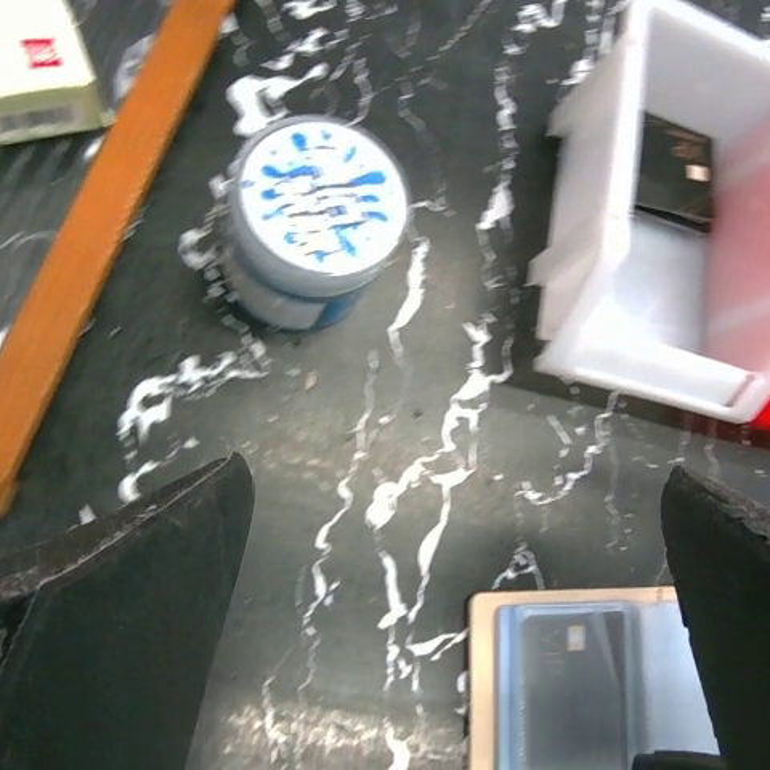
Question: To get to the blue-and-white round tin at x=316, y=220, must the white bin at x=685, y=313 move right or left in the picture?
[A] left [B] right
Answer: A

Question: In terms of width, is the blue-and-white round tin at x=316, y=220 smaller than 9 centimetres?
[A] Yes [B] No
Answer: A

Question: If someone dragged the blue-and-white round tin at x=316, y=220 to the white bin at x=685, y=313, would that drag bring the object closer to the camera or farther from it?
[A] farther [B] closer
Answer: A

